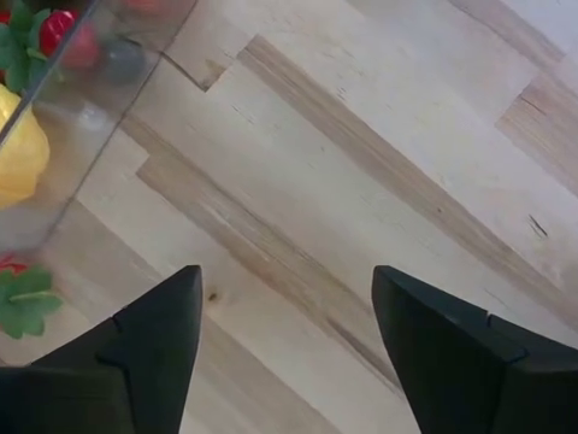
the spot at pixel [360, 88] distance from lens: 213 millimeters
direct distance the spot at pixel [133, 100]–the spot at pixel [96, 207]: 60 millimeters
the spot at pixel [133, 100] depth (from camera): 204 millimeters
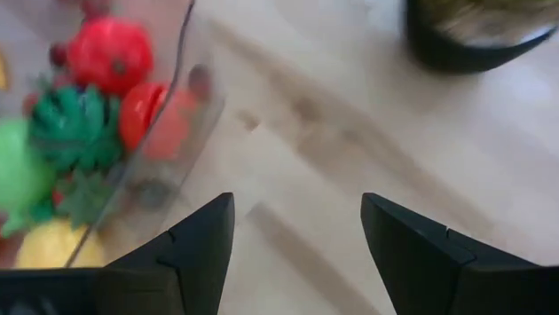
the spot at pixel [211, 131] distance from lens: 239 millimeters
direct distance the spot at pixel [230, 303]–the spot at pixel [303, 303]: 52 millimeters
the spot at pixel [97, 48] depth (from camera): 203 millimeters
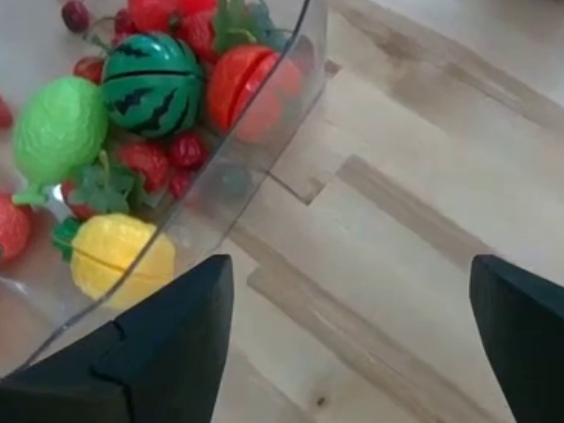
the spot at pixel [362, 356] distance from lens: 265 millimeters
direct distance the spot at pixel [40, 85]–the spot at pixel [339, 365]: 281 millimeters
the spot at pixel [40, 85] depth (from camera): 361 millimeters
